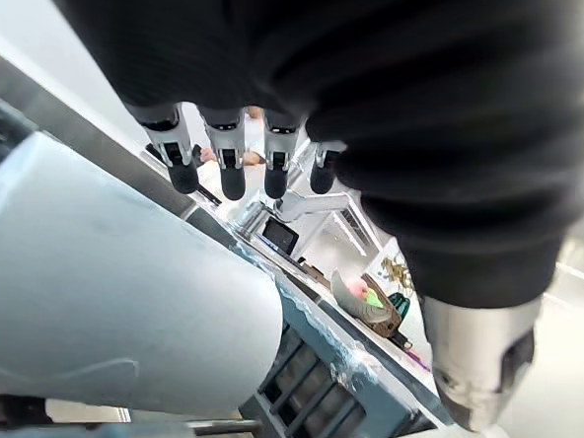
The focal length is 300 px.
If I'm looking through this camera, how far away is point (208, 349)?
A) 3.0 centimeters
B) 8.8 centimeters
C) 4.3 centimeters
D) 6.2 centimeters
B
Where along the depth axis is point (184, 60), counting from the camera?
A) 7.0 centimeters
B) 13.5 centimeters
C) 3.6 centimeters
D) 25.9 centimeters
A
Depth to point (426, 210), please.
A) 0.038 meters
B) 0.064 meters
B
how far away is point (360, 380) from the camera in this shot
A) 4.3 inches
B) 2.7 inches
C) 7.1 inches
C
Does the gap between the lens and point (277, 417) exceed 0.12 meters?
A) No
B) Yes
B
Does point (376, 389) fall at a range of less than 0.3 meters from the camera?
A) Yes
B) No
A
